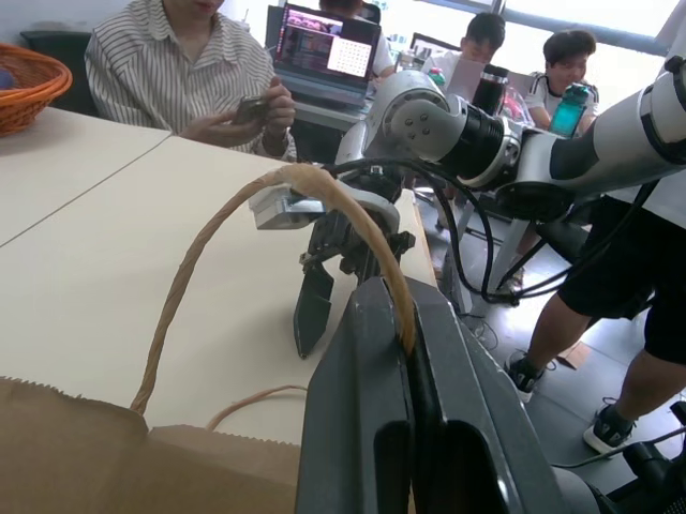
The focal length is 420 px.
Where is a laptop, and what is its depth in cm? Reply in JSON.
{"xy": [325, 50], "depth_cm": 117.8}
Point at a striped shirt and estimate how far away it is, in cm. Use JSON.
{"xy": [146, 85], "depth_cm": 87.9}
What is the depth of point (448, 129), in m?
0.34
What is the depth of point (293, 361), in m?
0.34
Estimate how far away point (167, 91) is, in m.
0.89
